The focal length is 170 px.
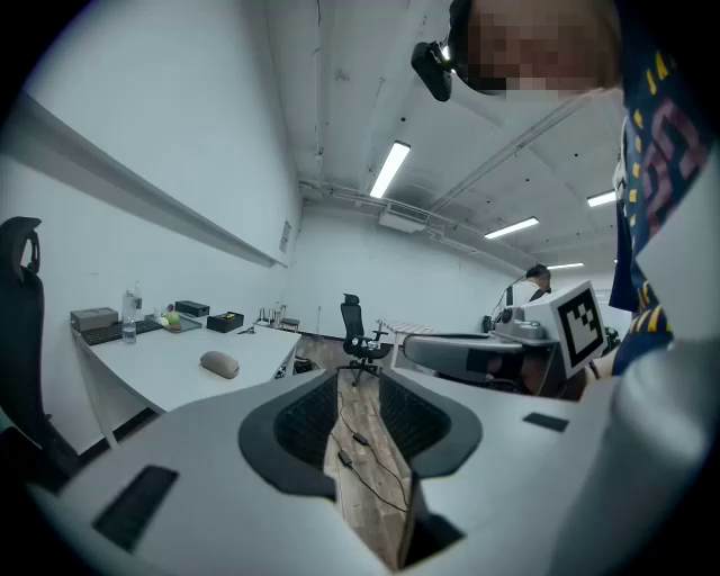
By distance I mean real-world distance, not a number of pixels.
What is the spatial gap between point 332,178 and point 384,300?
282.3cm

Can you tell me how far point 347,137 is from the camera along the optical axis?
75.54 inches

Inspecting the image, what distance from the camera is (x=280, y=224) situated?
102.51 inches

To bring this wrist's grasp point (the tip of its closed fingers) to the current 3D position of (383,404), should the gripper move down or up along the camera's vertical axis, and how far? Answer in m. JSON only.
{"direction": "down", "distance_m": 0.027}

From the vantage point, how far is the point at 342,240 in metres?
3.843

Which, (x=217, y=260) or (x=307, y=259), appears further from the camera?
(x=307, y=259)

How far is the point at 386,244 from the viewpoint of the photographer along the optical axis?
3.991 meters

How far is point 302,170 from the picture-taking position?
2613 millimetres

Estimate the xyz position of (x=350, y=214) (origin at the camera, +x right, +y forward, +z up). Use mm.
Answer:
(-223, 3903, 1749)

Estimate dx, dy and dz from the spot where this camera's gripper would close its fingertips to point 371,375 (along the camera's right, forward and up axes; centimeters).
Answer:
(16.9, 220.5, -124.6)

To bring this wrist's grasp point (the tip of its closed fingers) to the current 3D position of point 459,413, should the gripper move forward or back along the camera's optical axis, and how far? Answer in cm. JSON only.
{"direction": "back", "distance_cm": 5.7}

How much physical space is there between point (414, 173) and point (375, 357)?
120.41 inches

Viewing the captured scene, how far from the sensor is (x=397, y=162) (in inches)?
73.49

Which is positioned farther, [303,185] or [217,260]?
[303,185]

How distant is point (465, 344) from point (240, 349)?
0.958m

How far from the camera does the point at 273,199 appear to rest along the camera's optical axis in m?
2.105

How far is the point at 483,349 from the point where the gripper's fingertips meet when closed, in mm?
89

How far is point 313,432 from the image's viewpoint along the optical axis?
0.255 feet

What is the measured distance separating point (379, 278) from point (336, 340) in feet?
5.640

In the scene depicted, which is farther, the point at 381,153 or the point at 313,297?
the point at 313,297

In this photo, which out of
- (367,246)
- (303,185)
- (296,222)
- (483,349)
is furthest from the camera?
(367,246)

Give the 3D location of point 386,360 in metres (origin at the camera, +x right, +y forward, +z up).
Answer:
(0.466, 2.803, -1.293)

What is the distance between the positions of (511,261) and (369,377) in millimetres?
5373

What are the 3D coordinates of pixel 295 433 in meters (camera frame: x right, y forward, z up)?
(-0.031, 0.063, -0.071)

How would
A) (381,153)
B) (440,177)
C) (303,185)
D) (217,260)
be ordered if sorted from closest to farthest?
(217,260) < (381,153) < (440,177) < (303,185)

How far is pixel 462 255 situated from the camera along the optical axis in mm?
4256

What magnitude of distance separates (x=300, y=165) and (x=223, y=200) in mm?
1947
